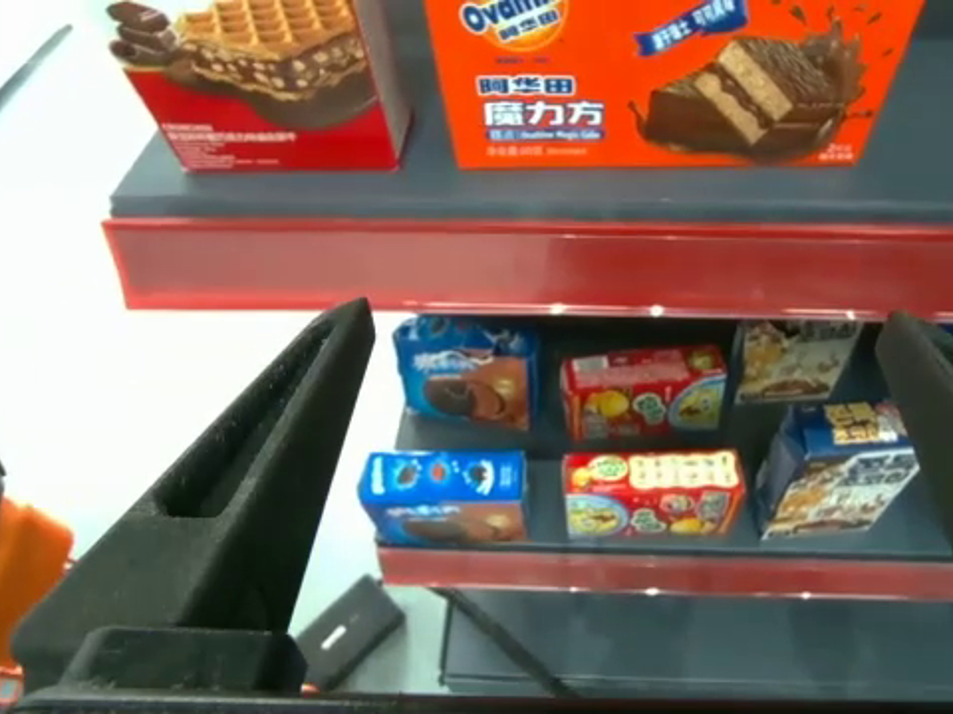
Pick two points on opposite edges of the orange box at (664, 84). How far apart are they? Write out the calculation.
Actual size ≈ 16.2 cm
Edges: (441, 84), (890, 84)
Size in pixels = 890 - 441 = 449 px
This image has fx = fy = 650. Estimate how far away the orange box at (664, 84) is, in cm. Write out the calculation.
Depth = focal length * actual size / size in pixels = 650 * 16.2 / 449 = 23.5 cm
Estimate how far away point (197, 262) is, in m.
0.26
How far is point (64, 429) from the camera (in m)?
1.29
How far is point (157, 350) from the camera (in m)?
1.40
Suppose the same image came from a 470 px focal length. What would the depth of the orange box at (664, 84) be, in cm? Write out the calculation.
Depth = focal length * actual size / size in pixels = 470 * 16.2 / 449 = 17.0 cm
